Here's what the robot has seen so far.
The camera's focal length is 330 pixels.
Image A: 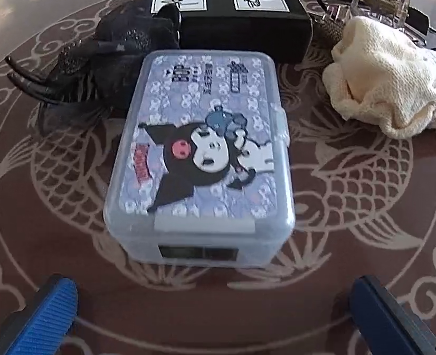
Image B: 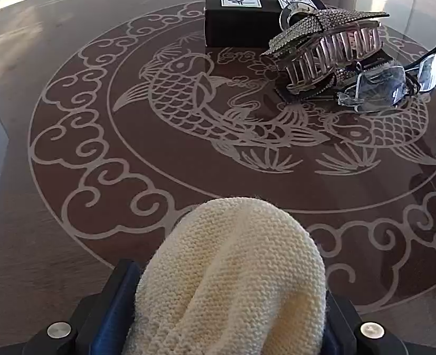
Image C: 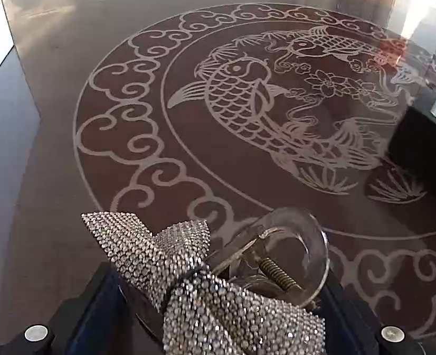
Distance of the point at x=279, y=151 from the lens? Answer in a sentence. That's 16.9 cm.
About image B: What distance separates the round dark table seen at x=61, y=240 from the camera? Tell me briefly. 13.2 cm from the camera.
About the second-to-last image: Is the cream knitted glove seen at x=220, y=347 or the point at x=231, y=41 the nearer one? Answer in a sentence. That would be the cream knitted glove seen at x=220, y=347.
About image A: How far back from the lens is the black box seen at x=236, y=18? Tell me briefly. 14.9 cm or so.
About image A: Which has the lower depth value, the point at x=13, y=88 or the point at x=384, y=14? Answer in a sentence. The point at x=384, y=14 is in front.
